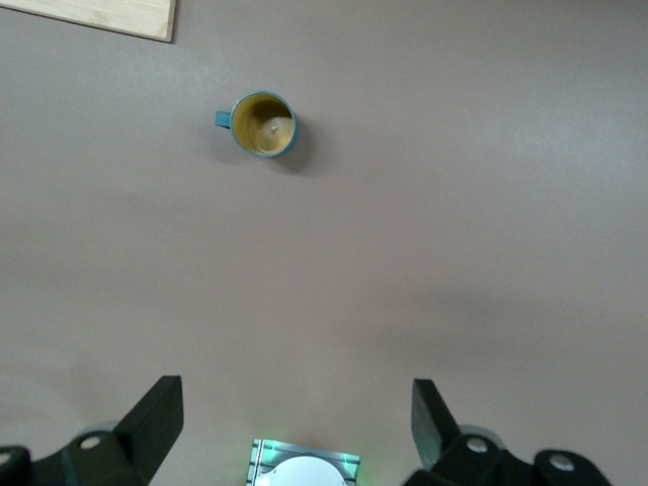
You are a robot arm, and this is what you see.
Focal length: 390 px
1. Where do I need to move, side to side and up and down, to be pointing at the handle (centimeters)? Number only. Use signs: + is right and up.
(-11.8, 18.4)
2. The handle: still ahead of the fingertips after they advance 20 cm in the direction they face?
Yep
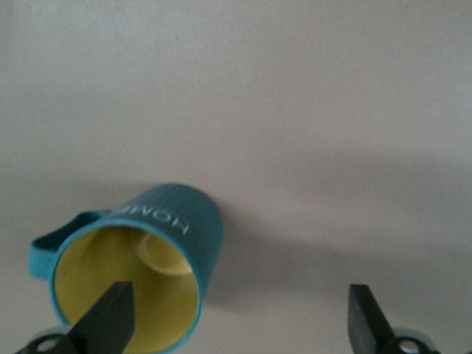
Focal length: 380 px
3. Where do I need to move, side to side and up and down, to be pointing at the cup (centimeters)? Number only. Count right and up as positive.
(-4.2, 1.6)
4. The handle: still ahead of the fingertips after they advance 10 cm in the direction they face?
Nope
